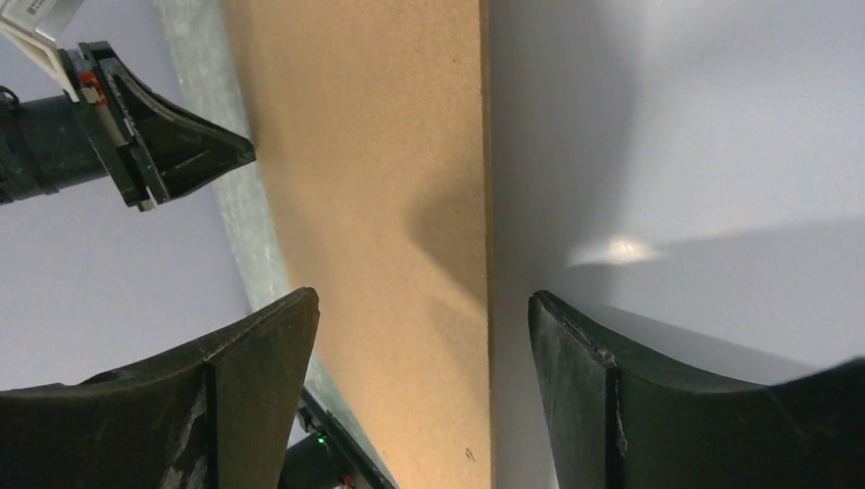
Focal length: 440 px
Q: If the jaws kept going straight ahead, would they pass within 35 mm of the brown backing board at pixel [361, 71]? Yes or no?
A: No.
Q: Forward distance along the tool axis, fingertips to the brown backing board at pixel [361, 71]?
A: 75 mm.
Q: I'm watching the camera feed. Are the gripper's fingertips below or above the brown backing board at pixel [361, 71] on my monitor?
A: Below.
